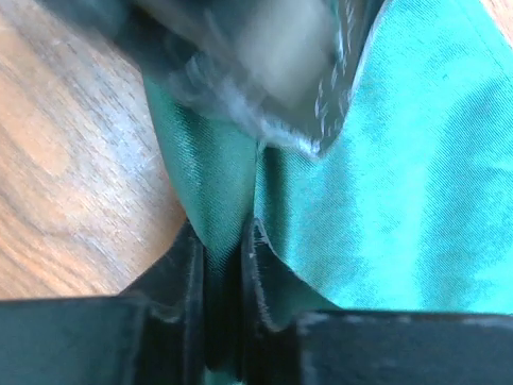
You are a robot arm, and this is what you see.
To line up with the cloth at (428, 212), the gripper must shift right.
